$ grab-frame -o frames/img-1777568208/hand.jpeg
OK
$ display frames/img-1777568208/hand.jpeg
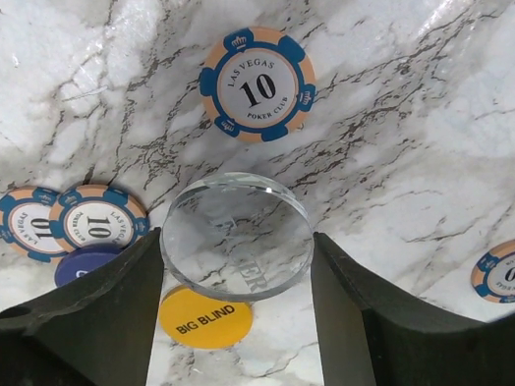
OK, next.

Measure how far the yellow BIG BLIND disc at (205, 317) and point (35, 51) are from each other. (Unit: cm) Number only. 13.9
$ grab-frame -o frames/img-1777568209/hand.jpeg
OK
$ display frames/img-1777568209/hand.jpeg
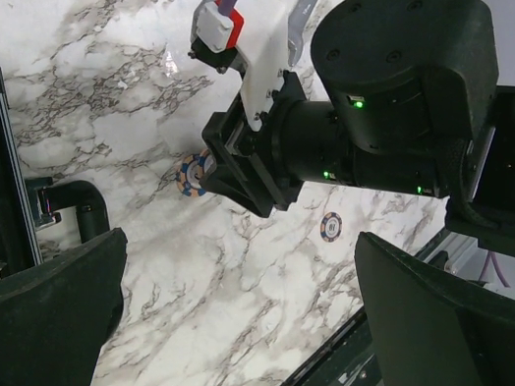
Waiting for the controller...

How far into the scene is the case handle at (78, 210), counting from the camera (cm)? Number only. 30.0
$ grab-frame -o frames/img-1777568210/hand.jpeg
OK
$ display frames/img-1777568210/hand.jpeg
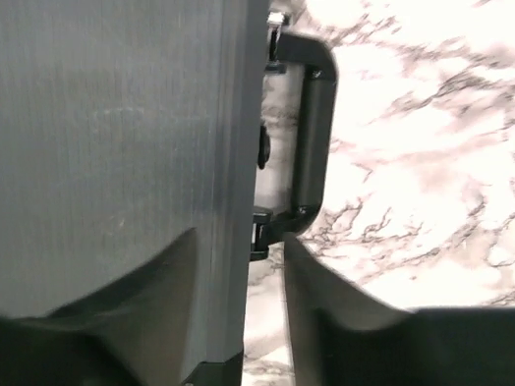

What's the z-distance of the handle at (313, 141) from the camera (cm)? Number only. 25.9
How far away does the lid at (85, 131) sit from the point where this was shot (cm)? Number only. 17.0
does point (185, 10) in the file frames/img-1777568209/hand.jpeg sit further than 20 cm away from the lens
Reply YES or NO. YES.
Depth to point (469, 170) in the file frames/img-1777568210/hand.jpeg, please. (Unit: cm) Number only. 30.2
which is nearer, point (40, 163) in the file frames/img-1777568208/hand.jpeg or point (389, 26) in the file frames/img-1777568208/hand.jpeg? point (389, 26) in the file frames/img-1777568208/hand.jpeg
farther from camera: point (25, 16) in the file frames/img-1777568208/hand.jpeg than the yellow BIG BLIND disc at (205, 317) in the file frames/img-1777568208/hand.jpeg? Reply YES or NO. NO.
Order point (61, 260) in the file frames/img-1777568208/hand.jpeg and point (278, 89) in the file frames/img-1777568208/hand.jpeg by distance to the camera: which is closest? point (278, 89) in the file frames/img-1777568208/hand.jpeg
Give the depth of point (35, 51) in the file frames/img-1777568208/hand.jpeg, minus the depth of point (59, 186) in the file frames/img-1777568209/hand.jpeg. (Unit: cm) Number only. -15.0
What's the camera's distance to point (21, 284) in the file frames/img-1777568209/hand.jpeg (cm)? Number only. 9.2
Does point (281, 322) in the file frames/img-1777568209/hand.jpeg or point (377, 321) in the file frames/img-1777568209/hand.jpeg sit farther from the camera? point (281, 322) in the file frames/img-1777568209/hand.jpeg
